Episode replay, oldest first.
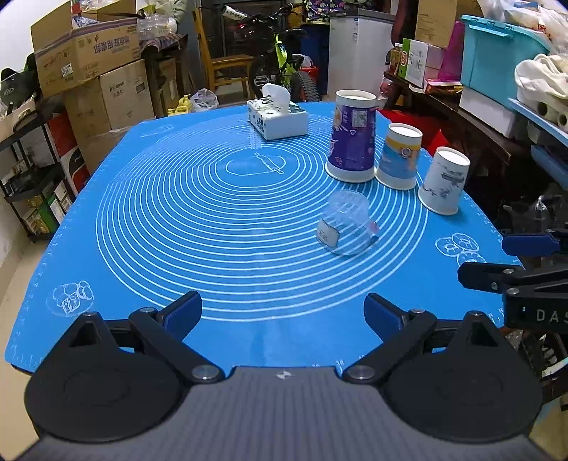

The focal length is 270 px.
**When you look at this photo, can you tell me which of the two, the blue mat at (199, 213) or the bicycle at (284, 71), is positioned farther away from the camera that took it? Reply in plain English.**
Of the two, the blue mat at (199, 213) and the bicycle at (284, 71), the farther is the bicycle.

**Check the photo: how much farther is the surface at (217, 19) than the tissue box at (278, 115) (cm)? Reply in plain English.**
Relative to the tissue box at (278, 115), the surface at (217, 19) is further back by 171 cm.

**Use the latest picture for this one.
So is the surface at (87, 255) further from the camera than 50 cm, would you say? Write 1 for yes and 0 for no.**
0

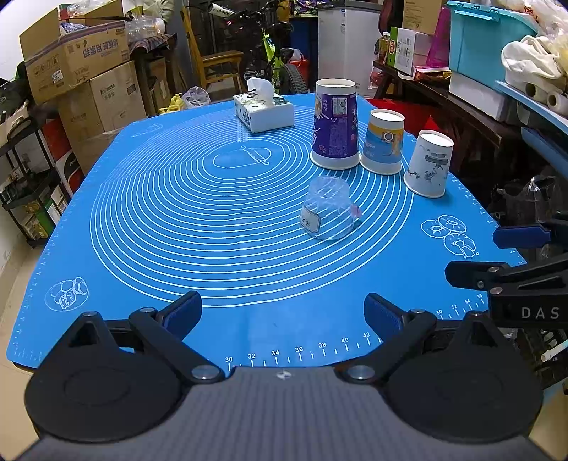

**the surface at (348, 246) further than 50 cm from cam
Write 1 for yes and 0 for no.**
0

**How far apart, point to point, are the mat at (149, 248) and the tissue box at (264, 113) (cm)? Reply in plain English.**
A string stretched from the mat at (149, 248) to the tissue box at (264, 113) would measure 32 cm.

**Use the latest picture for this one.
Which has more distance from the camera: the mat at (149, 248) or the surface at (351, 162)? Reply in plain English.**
Between the surface at (351, 162) and the mat at (149, 248), the more distant from the lens is the surface at (351, 162).

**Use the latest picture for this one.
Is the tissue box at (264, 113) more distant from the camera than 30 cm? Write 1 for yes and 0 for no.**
1

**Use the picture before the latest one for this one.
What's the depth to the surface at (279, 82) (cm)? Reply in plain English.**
The z-distance from the camera to the surface at (279, 82) is 117 cm.

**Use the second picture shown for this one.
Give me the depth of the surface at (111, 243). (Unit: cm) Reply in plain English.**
The depth of the surface at (111, 243) is 30 cm.

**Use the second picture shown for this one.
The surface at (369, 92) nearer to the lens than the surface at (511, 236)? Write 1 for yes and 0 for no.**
0

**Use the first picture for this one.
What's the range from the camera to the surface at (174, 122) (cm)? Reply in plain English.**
The distance between the lens and the surface at (174, 122) is 61 cm.

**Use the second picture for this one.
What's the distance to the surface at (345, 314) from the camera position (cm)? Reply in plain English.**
The depth at the surface at (345, 314) is 22 cm.

